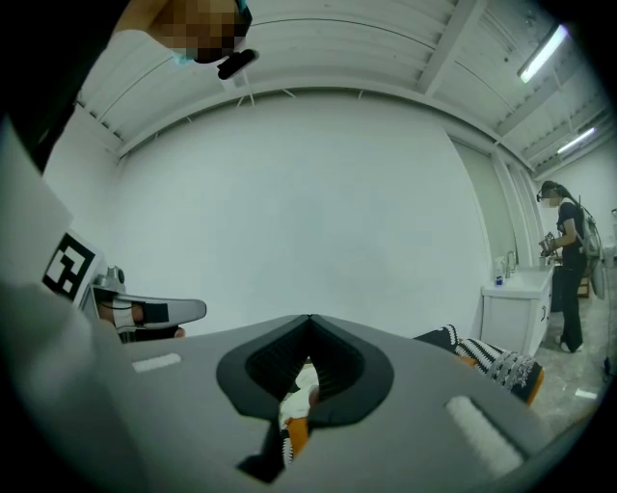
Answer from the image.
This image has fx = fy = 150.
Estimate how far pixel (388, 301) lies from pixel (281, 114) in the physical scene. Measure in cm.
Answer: 157.9cm
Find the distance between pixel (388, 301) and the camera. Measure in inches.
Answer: 27.5in
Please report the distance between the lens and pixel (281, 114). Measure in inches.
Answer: 38.2in
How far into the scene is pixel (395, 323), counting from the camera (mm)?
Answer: 676mm
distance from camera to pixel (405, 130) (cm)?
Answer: 95.0cm
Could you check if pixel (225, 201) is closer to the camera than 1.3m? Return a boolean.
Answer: true
